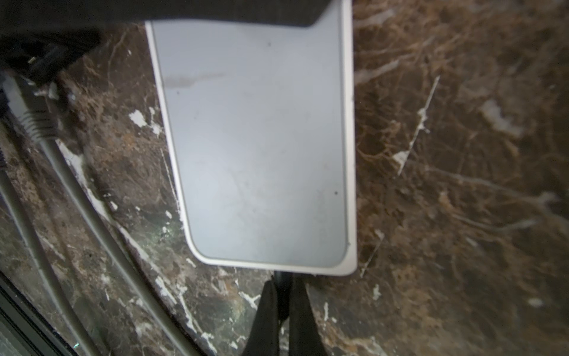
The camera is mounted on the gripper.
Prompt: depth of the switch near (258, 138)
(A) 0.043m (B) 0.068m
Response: B

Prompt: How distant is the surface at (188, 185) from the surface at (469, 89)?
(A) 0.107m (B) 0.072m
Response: A

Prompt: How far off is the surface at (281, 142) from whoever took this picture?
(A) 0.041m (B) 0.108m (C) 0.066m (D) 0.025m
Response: C

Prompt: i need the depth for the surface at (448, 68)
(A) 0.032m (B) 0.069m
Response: B

